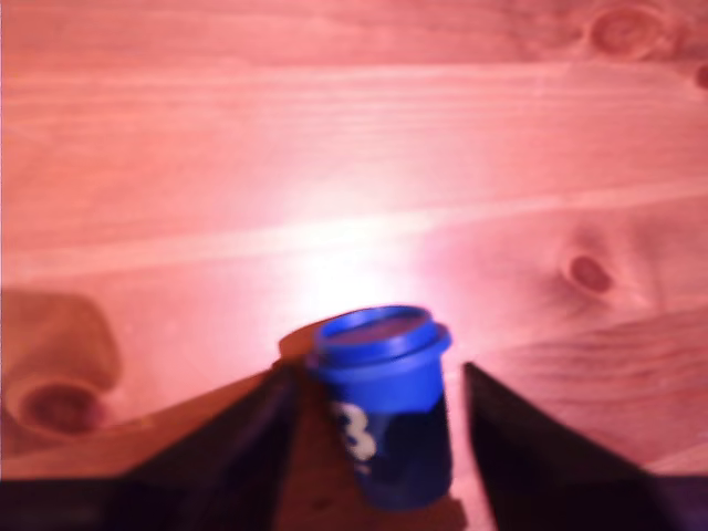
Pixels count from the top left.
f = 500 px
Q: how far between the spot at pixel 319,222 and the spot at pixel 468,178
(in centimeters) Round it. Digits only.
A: 5
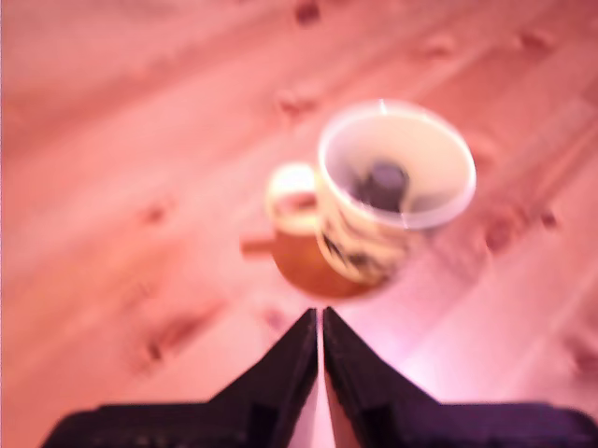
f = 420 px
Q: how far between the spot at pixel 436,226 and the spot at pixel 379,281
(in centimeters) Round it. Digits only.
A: 7
